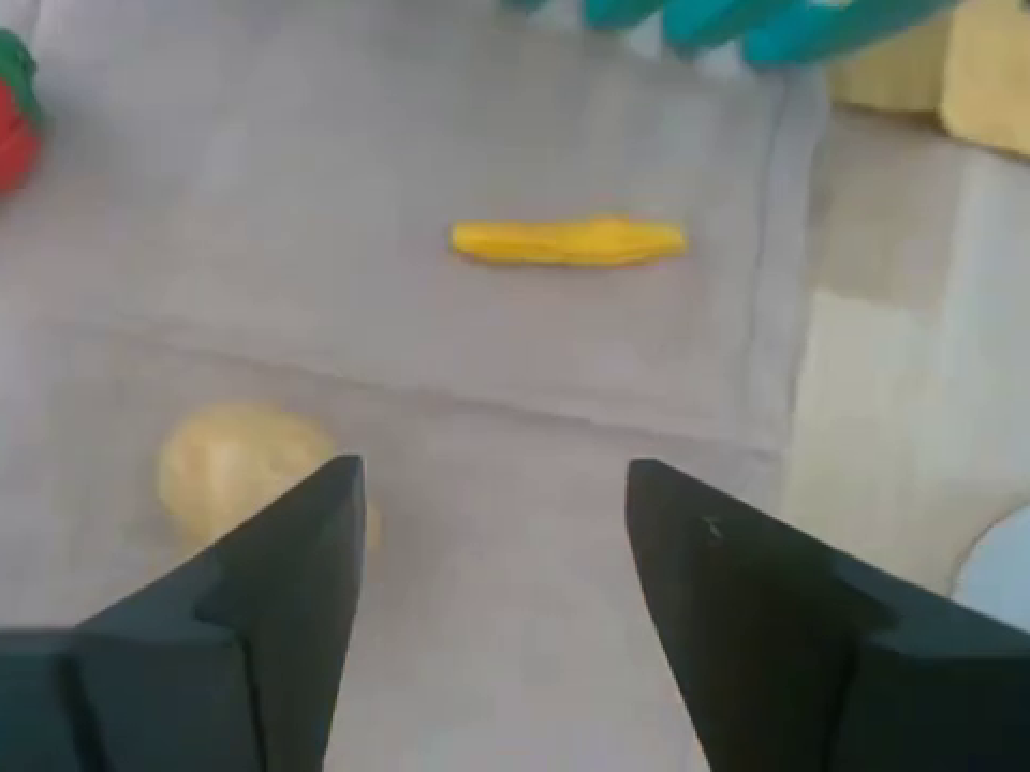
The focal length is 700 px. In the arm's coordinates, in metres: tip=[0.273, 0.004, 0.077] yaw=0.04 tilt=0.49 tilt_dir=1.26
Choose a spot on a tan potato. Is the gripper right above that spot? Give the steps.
Tan potato: pixel (243, 466)
Spot straight below the gripper: (399, 481)
Gap right in the picture ≈ -0.041 m
Gap up in the picture ≈ 0.006 m
Picture right, in the arm's axes = (cos(yaw), sin(yaw)) = (cos(0.04), sin(0.04)) = (0.999, 0.040)
Picture up, in the arm's axes = (-sin(yaw), cos(yaw)) = (-0.040, 0.999)
Move = gap right × picture right + gap up × picture up = -0.041 × (0.999, 0.040) + 0.006 × (-0.040, 0.999) = (-0.041, 0.004) m
Goal = tip + move = (0.273, 0.004) + (-0.041, 0.004) = (0.232, 0.008) m
Distance to move = √((-0.041)² + 0.004²) = 0.041 m
Lined up (within 0.02 m)? 0.041 ≥ 0.02, so no
